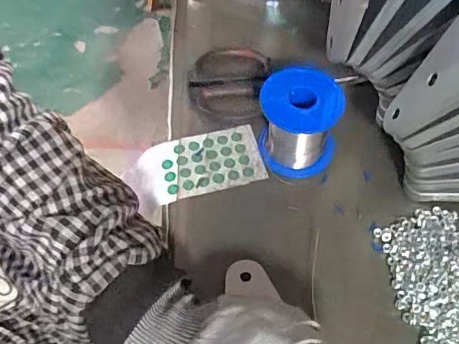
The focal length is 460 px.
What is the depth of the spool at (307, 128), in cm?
37.9
